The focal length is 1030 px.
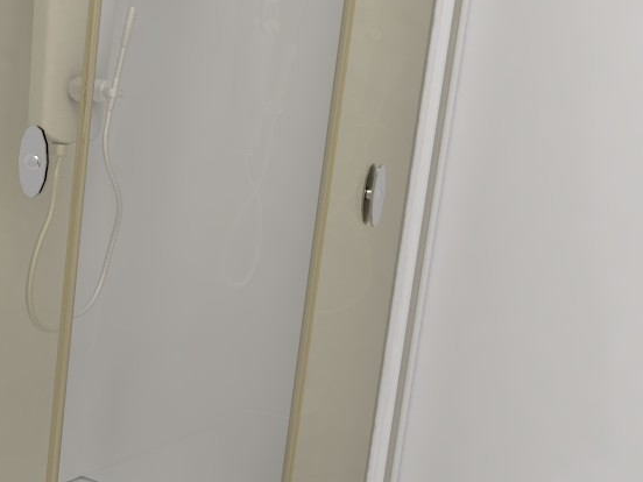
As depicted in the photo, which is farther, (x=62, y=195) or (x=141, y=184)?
(x=141, y=184)

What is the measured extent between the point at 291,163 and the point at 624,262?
0.76 metres

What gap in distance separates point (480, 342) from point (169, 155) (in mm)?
868

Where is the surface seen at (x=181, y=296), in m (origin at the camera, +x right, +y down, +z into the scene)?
(-0.34, 0.13, 2.48)

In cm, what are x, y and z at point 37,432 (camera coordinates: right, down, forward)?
(-45, 31, 164)

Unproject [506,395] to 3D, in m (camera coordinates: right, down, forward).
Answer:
(0.39, 0.32, 2.13)

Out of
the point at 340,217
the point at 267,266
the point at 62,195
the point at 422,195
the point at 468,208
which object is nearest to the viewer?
the point at 62,195

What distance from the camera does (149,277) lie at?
252 centimetres

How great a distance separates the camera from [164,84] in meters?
2.46

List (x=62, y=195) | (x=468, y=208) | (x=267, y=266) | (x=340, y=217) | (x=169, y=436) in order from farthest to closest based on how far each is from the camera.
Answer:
(x=169, y=436) > (x=267, y=266) > (x=468, y=208) > (x=340, y=217) > (x=62, y=195)

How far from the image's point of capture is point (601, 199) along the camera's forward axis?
79.7 inches

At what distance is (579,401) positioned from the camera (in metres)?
2.07

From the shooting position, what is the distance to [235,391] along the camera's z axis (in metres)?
2.42

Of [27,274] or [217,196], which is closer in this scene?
[27,274]

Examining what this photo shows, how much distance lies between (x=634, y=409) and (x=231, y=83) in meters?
1.14

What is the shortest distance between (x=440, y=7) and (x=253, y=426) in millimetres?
1071

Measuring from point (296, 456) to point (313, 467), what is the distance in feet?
0.18

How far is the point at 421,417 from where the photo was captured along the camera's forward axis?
7.31ft

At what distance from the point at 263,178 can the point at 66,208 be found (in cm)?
81

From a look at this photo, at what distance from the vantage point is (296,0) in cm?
229

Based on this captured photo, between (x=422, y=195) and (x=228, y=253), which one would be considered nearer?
(x=422, y=195)

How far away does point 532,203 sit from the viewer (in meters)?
2.09

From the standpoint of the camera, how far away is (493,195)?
6.97 feet
